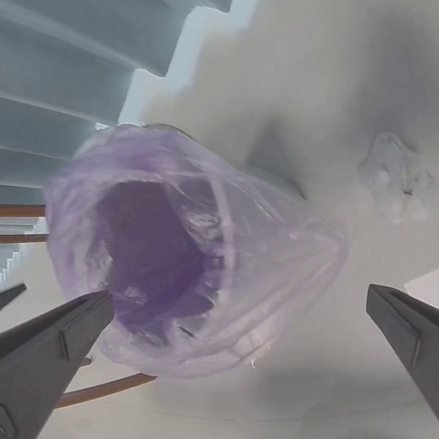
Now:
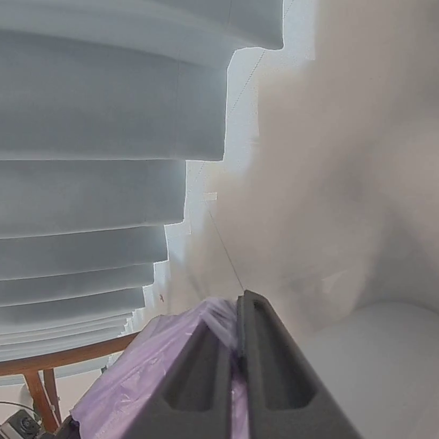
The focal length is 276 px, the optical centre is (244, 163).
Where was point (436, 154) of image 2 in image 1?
[299, 86]
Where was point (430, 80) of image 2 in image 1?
[306, 48]
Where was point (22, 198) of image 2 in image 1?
[3, 61]
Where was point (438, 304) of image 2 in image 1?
[286, 172]
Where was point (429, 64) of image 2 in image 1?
[309, 40]
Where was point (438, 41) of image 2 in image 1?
[317, 29]
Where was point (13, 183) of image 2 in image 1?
[1, 47]
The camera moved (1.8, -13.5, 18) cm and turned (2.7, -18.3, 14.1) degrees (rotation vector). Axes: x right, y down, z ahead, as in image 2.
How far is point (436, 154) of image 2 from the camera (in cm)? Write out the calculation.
In image 1: (299, 86)
Lens distortion: too large to triangulate
Depth: about 22.2 cm
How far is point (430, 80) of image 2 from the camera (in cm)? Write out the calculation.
In image 1: (306, 48)
Lens distortion: too large to triangulate
Depth: about 22.2 cm
